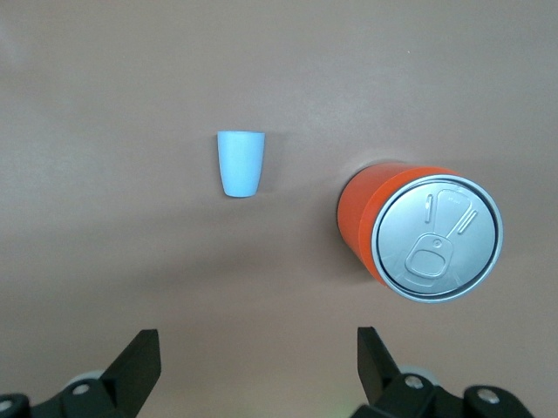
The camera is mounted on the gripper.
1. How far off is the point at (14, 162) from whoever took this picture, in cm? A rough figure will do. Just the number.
60
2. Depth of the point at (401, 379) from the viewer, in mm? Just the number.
113
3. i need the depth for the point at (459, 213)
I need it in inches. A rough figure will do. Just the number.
16
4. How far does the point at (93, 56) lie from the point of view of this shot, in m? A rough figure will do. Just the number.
0.57
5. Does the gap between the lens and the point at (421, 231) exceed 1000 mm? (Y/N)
N
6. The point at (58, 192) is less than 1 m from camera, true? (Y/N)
Y
